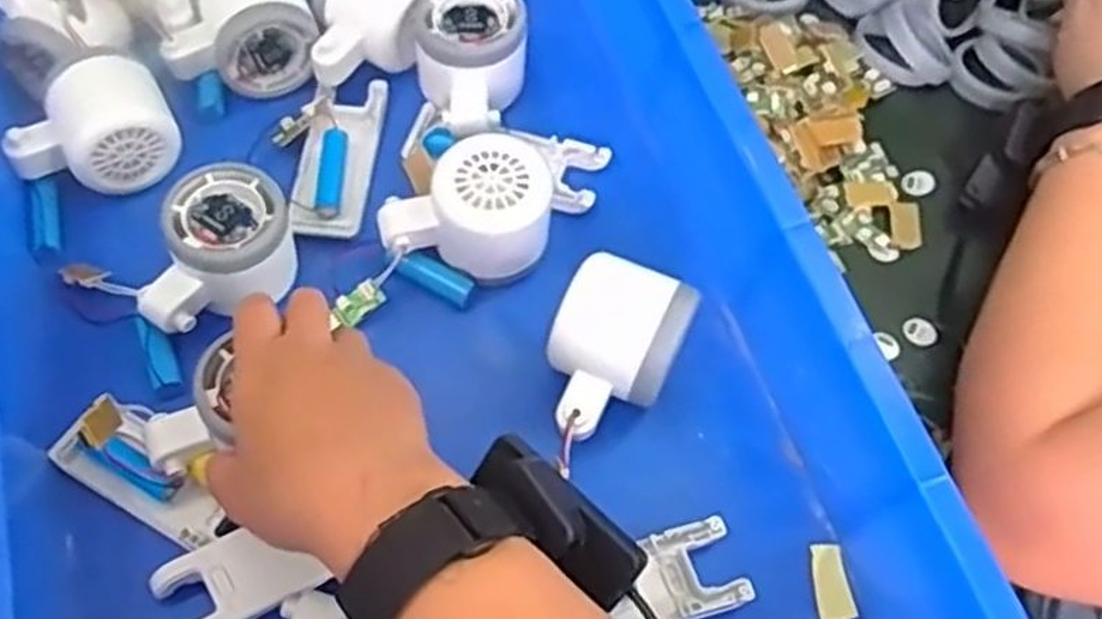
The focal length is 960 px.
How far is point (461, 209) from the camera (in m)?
0.453
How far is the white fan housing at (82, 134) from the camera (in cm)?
50.0
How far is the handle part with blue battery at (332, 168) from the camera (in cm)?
51.9
